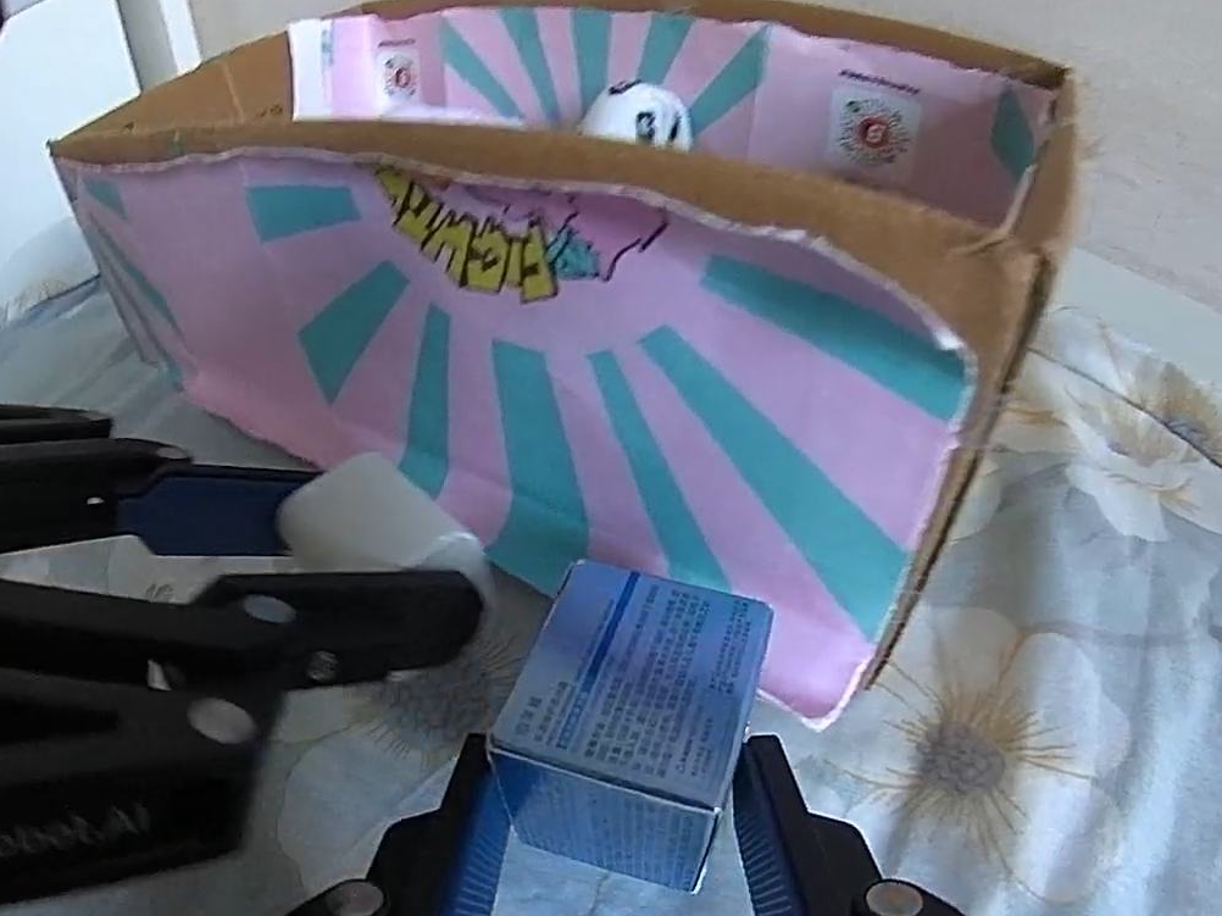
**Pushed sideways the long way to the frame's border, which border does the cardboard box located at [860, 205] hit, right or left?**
left

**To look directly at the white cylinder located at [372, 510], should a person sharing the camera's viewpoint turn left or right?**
left

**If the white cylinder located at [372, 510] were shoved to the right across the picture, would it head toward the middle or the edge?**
the middle

